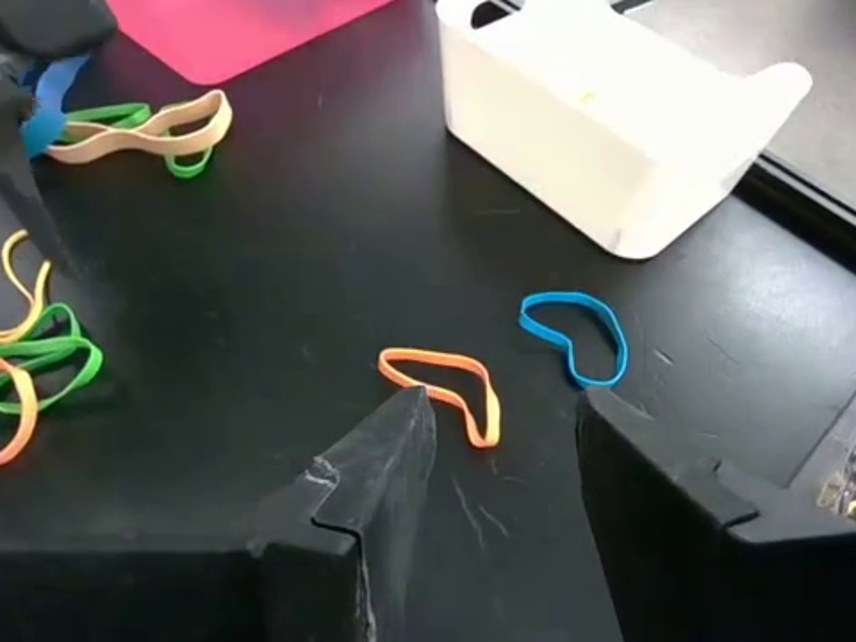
the strap located at (430, 357) separation from fingertips - 188 mm
jaw tips to the white basket located at (644, 148) forward along the gripper's axis - 197 mm
offset from gripper axis to the white basket located at (644, 148) - Right: 80 mm; up: 33 mm
